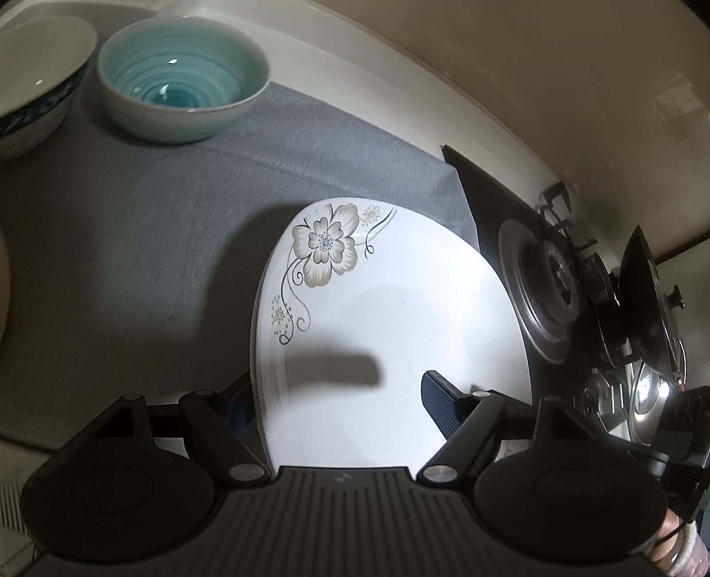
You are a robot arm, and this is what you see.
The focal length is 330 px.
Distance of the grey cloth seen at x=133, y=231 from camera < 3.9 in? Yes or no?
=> No
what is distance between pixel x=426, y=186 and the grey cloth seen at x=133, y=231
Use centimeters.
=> 26.3 cm
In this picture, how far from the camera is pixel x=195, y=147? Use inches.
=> 7.4 in
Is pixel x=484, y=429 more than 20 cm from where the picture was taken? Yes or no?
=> No
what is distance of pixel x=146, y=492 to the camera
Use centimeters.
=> 4.6 cm
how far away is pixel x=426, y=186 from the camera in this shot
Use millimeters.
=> 310 mm
